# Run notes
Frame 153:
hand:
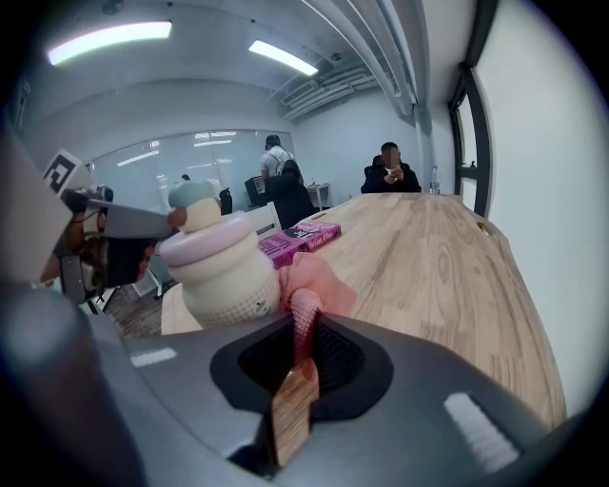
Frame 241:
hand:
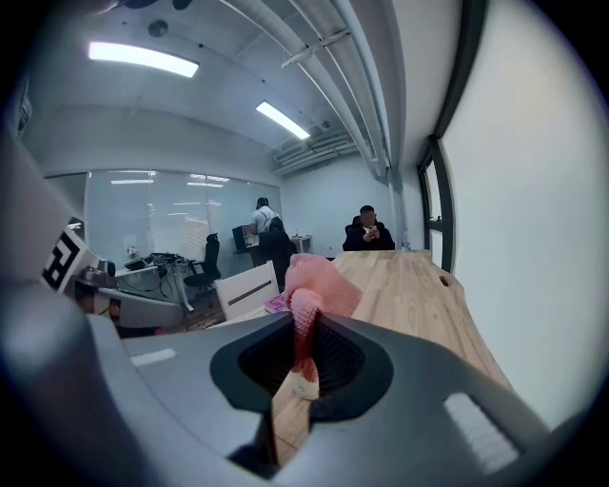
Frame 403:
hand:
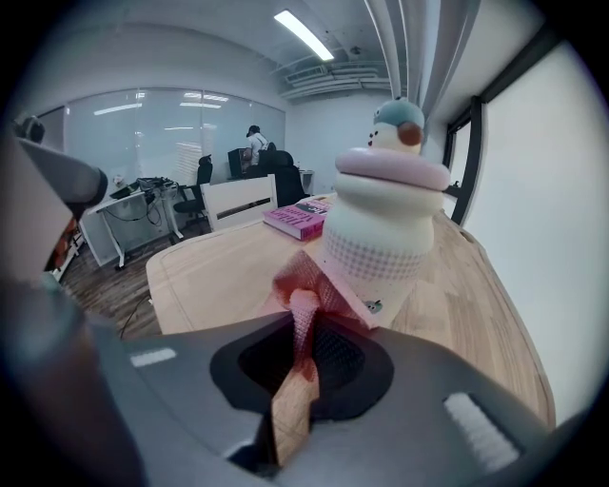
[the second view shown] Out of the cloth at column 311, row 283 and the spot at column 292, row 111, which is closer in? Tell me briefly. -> It's the cloth at column 311, row 283.
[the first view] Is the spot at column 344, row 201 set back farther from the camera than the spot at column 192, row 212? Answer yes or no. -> yes
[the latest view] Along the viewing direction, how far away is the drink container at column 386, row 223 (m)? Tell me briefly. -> 0.06 m, roughly.
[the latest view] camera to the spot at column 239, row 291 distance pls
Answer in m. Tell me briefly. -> Around 0.18 m.
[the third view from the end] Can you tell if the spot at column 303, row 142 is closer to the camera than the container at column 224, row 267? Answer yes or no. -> no
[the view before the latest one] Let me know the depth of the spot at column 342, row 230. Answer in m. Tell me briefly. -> Looks like 3.53 m.
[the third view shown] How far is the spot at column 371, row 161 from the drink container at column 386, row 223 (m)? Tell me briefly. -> Just about 0.03 m.
